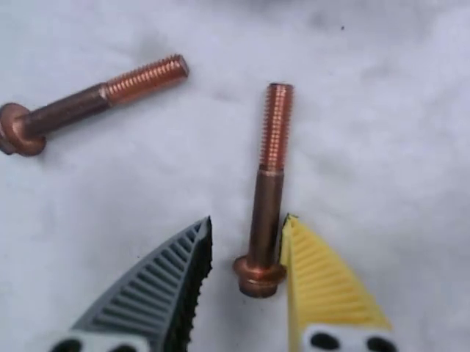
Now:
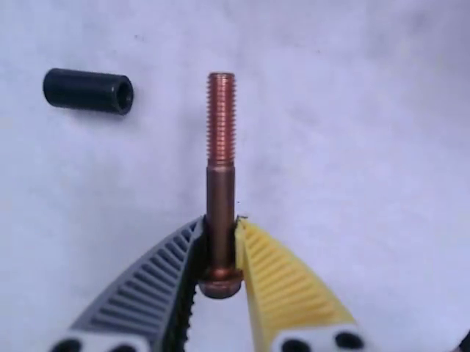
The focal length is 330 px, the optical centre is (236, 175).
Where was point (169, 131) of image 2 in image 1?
out of view
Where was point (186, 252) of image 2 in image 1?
on the gripper
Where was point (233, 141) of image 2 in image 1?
moved
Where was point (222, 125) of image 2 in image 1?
moved
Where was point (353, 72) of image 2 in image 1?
out of view
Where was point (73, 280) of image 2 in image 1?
out of view
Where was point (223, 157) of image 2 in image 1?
moved
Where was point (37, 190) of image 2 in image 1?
out of view
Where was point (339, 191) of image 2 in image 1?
out of view
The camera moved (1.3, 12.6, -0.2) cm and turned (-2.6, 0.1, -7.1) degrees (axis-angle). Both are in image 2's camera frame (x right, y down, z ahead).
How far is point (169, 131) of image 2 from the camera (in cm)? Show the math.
Same point in image 1: out of view, so can't triangulate
Depth by eye ≈ 16.3 cm
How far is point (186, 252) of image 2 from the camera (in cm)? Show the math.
Same point in image 1: it moves with the camera, so can't triangulate
Depth by eye ≈ 10.6 cm
